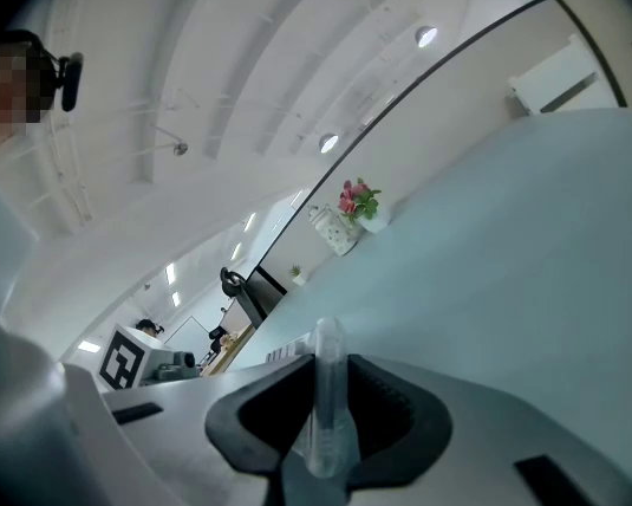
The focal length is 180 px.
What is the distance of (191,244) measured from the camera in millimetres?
2423

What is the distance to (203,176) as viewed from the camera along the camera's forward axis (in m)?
2.979

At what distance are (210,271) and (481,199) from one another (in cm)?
565.0

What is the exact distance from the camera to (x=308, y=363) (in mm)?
93

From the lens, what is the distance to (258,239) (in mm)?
5756

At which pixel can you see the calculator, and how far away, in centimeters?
[325, 394], 8.6 centimeters

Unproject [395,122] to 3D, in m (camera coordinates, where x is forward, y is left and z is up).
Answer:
(0.424, -0.220, 0.385)

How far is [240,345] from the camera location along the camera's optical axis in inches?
48.46

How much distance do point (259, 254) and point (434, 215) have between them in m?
5.790

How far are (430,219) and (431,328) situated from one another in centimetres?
21.9

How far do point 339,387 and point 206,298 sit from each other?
6103mm

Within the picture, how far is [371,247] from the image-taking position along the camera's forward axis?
41.1cm

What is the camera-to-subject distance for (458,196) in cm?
24.0

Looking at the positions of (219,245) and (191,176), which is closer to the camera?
(191,176)

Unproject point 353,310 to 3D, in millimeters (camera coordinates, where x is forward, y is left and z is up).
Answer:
(251, -55, -85)

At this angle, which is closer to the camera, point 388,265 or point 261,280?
point 388,265

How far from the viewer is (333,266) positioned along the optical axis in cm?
56.4

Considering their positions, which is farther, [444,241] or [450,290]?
[444,241]
